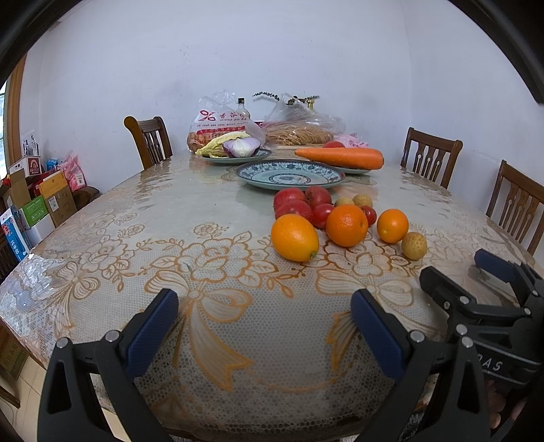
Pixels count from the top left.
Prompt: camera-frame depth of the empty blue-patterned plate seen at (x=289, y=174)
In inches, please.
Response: 13.9 in.

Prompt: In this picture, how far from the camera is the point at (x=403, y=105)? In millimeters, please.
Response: 1084 mm.

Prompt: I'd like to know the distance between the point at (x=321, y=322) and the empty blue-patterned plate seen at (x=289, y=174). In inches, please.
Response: 11.5 in.

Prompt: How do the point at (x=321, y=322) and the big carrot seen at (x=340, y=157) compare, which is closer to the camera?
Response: The point at (x=321, y=322).

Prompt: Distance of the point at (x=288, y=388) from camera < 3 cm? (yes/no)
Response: No.

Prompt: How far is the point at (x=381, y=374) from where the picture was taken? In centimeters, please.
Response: 7.2 cm.

